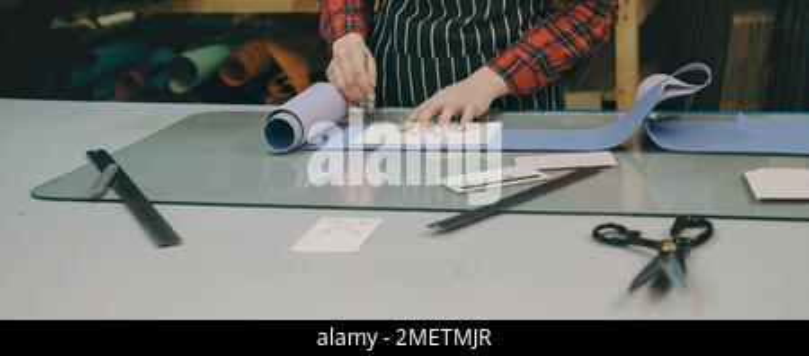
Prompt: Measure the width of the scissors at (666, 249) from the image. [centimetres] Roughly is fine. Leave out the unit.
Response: 10

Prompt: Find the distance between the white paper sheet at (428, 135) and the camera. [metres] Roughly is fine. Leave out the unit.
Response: 2.55

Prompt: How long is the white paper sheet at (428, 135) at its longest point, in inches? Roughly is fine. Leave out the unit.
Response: 11

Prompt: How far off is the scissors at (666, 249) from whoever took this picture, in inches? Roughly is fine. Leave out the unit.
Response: 74

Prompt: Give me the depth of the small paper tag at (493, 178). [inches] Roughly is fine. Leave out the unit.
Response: 88

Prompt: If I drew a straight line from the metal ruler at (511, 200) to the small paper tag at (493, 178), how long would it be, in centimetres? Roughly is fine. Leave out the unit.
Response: 11

